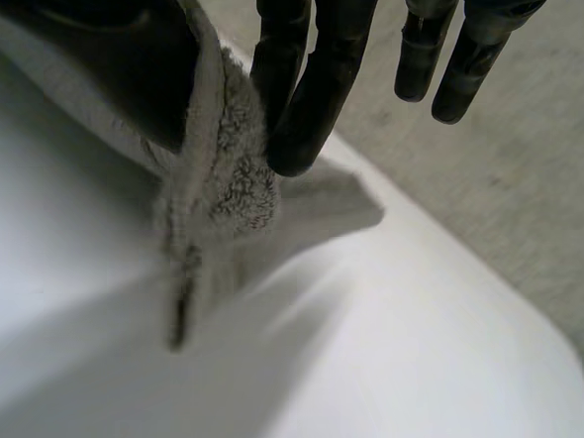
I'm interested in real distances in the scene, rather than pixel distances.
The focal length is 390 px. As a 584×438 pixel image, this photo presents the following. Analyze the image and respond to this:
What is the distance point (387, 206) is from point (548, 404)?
28.3 cm

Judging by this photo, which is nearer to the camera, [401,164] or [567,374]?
[567,374]

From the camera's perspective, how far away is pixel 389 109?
2.088 feet

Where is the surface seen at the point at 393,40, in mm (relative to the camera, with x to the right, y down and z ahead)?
(162, -285, 613)

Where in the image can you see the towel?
(219,173)

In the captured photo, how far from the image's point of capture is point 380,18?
2.011 feet

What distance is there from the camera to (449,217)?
0.630 meters

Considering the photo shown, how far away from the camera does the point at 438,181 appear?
0.625 metres

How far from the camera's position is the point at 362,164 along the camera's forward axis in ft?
2.091

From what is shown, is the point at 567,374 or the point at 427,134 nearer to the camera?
the point at 567,374

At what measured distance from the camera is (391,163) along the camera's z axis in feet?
2.141

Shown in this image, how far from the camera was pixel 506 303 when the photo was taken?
530mm

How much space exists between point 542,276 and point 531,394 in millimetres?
277

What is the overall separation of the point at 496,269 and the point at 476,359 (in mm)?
302

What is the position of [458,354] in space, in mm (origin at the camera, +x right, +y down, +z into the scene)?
(148, 120, 345)

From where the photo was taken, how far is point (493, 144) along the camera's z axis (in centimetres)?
58.1

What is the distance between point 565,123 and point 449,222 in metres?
0.211
